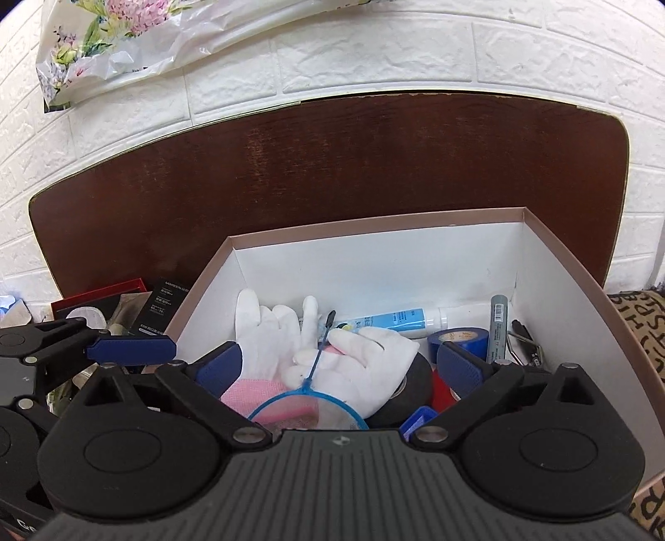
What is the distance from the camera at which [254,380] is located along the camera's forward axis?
0.240m

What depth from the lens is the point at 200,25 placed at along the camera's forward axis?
20.4cm

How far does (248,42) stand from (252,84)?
4.8 centimetres

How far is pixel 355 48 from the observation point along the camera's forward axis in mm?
246

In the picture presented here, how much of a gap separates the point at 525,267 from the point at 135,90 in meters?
0.471

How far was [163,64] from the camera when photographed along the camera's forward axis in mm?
228

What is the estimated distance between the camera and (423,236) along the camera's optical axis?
29.0 centimetres

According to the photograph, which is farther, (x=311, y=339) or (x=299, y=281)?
(x=299, y=281)

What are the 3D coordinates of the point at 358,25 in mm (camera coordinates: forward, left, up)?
(233, -16, 235)

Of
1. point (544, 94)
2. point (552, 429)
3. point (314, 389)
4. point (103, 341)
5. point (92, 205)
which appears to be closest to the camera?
point (552, 429)

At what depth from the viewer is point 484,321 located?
0.291 metres

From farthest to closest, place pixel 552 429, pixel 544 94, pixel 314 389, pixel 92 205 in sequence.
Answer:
pixel 92 205 > pixel 544 94 > pixel 314 389 > pixel 552 429

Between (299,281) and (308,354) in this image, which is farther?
(299,281)

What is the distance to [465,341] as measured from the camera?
9.78 inches

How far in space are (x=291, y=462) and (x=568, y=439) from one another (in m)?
0.054

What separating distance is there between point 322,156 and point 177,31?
201 millimetres

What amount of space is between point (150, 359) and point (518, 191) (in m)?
0.341

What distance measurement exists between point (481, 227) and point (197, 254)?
1.006 feet

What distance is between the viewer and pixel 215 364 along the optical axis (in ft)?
0.352

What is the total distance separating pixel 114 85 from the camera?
240 millimetres

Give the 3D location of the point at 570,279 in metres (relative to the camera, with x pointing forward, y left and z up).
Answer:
(0.194, -0.178, -0.008)

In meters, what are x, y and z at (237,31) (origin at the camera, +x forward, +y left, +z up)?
(0.219, 0.099, 0.226)

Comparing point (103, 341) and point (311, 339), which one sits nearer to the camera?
point (103, 341)
